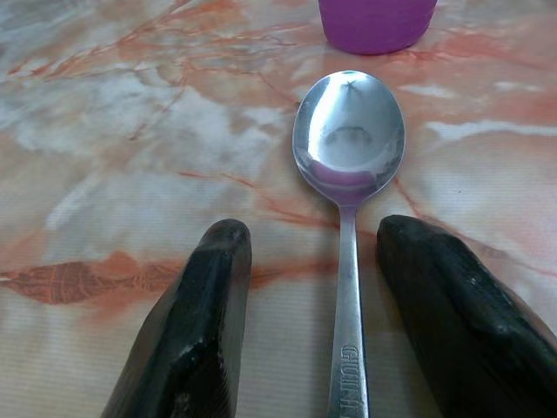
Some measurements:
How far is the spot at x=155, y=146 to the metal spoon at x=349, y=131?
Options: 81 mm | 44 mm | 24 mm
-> 81 mm
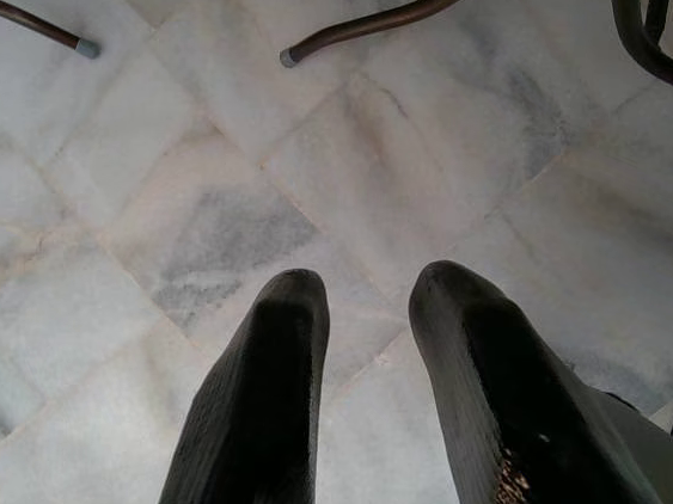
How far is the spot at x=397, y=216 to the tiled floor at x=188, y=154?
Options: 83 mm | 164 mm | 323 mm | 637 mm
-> 323 mm
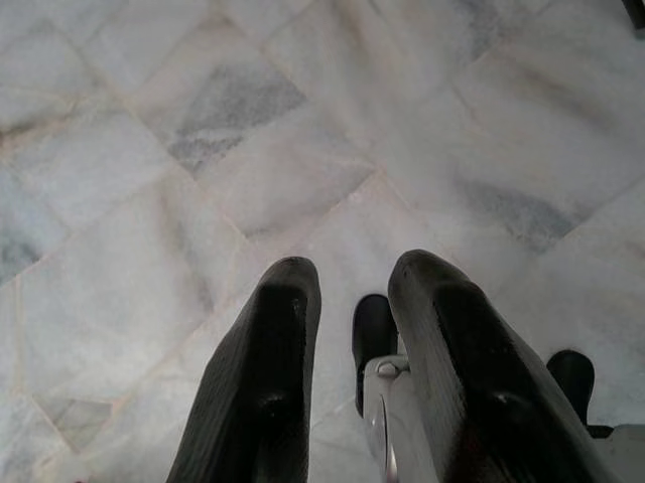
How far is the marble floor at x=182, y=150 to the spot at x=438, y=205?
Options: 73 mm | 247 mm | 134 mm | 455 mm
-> 455 mm
